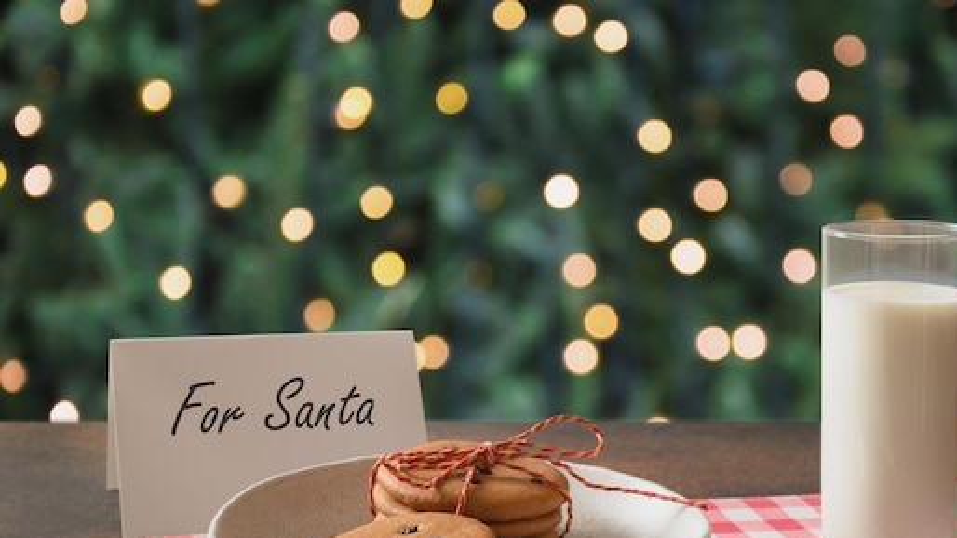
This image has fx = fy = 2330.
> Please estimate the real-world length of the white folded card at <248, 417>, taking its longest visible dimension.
133 mm
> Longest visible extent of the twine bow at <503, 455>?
124 mm
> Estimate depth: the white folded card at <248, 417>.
991 mm
